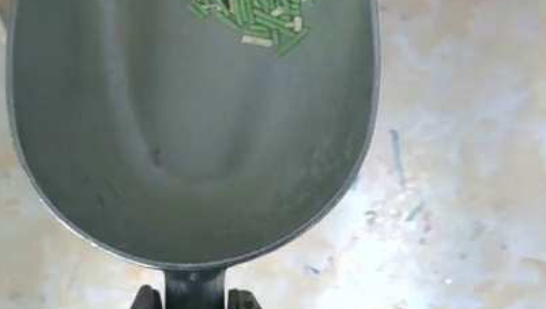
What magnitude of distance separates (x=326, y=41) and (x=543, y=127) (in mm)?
157

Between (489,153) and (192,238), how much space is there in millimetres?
173

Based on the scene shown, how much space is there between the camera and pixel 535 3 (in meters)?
0.256

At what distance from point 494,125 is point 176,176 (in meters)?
0.166

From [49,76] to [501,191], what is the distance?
0.201 meters

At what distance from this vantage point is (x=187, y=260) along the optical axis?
124 millimetres

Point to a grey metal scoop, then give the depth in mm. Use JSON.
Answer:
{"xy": [191, 138], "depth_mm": 147}

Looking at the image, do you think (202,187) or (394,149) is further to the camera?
(394,149)

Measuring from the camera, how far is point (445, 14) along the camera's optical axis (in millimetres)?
256

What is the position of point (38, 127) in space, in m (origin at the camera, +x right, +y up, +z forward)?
(-0.052, 0.006, 0.129)

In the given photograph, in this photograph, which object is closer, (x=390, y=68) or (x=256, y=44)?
(x=256, y=44)

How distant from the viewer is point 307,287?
0.267 meters

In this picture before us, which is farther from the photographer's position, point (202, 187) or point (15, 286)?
point (15, 286)

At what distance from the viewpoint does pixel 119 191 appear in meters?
0.136

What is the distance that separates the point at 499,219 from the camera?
0.265 metres

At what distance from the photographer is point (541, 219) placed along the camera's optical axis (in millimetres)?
265

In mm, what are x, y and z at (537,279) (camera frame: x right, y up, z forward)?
(118, -56, 268)

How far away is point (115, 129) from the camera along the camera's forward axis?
0.143 m
